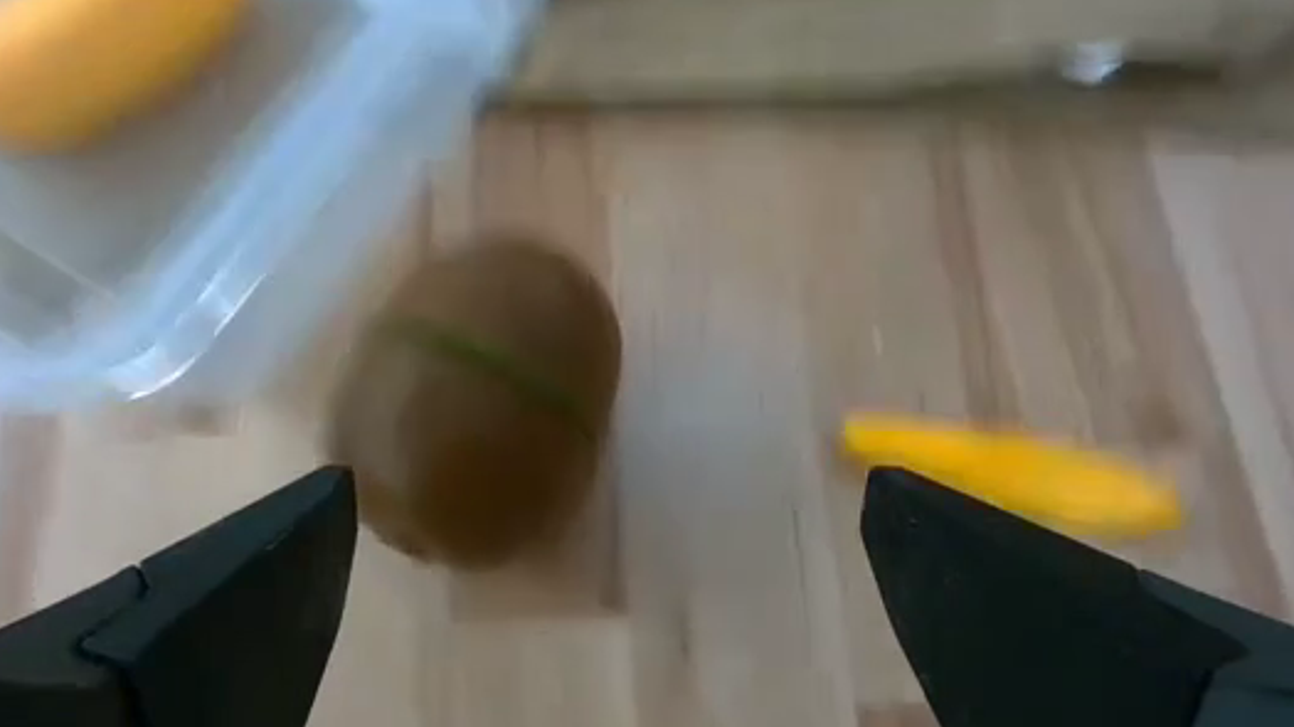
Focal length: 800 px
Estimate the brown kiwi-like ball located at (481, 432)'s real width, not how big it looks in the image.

5.1 cm

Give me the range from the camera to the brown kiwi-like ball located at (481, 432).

14.0 cm

